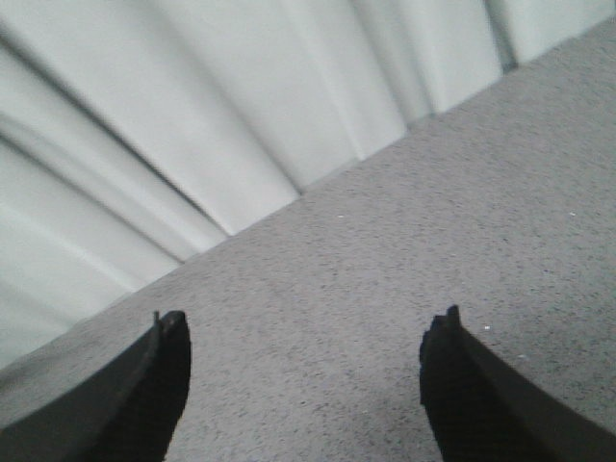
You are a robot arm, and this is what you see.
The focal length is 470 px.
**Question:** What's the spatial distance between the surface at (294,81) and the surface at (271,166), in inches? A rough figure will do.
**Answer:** About 4 inches apart.

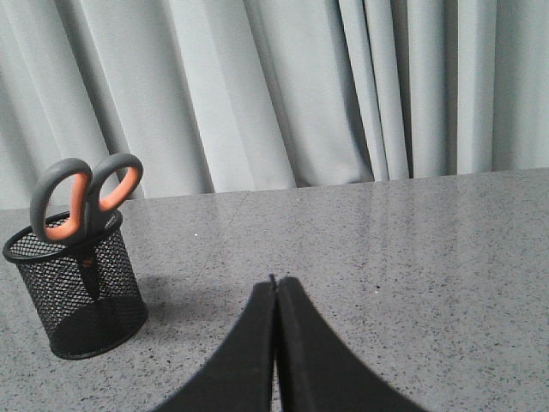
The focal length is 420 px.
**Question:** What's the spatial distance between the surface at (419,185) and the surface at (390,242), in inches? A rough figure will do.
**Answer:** About 6 inches apart.

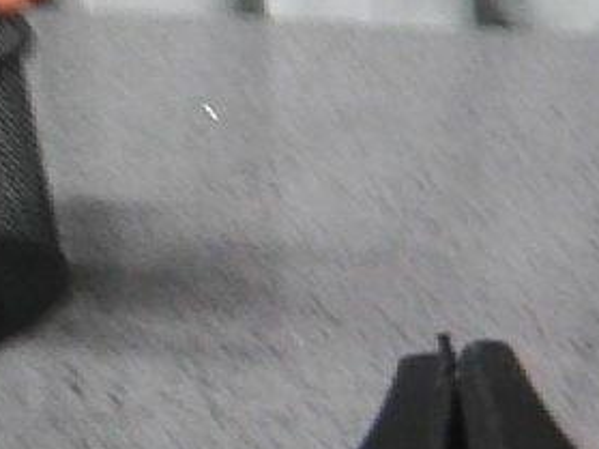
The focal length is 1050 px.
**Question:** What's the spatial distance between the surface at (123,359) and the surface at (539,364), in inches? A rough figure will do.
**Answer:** About 5 inches apart.

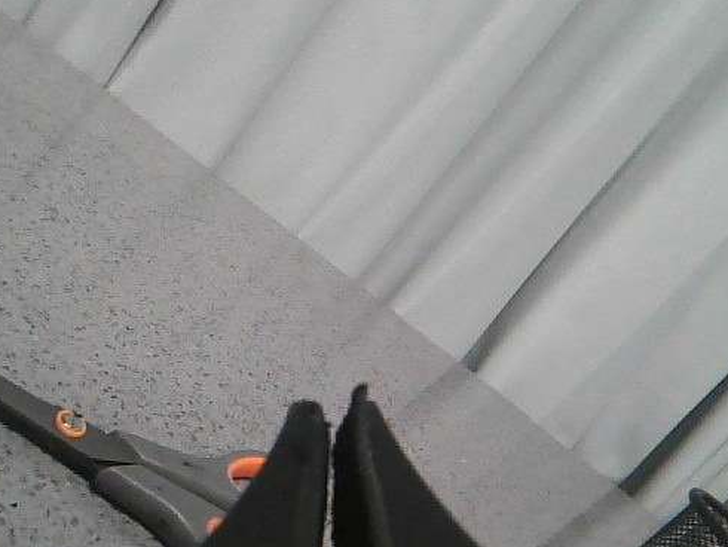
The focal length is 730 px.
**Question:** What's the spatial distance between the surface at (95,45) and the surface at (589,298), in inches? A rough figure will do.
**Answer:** About 19 inches apart.

